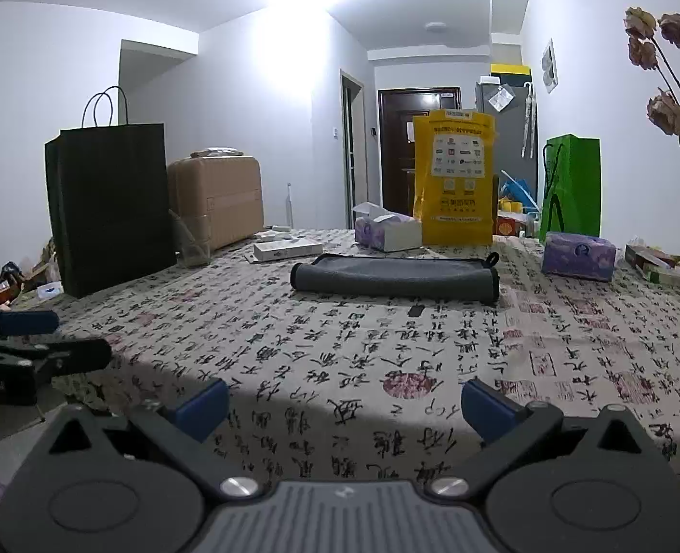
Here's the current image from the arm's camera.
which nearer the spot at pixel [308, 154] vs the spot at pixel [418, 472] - The spot at pixel [418, 472].
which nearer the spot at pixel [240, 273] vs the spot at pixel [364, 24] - The spot at pixel [240, 273].
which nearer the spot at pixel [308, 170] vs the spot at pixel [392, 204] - The spot at pixel [308, 170].
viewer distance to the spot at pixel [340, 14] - 3.14 m.
